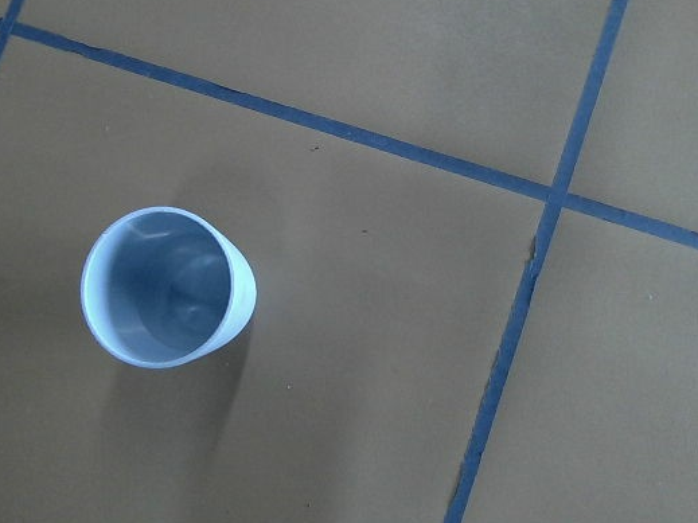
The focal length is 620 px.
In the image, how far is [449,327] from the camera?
1.297ft

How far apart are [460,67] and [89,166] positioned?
0.849 ft

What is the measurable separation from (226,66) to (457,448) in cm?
29.3

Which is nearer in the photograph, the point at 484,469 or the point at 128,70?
the point at 484,469

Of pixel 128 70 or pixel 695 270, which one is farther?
pixel 128 70

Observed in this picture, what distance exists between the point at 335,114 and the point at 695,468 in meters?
0.313

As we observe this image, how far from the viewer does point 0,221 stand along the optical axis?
0.419 metres

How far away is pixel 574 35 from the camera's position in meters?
0.409

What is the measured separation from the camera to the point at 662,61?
0.404 meters

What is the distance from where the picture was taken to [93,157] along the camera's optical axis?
42.0cm

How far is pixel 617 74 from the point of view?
1.327 feet

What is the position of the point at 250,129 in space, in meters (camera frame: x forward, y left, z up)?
(0.415, 0.066, 0.089)

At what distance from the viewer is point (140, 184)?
0.416m

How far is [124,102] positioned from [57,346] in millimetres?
170

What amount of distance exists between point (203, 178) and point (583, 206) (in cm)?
24.7

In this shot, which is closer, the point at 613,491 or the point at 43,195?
the point at 613,491

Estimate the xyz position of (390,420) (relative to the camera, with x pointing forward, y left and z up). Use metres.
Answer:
(0.392, -0.026, -0.099)

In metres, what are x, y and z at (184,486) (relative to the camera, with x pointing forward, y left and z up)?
(0.395, 0.104, -0.142)

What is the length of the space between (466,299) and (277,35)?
0.715 ft

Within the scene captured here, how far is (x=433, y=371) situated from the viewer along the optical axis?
0.393 meters

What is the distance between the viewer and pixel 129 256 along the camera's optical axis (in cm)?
34.2
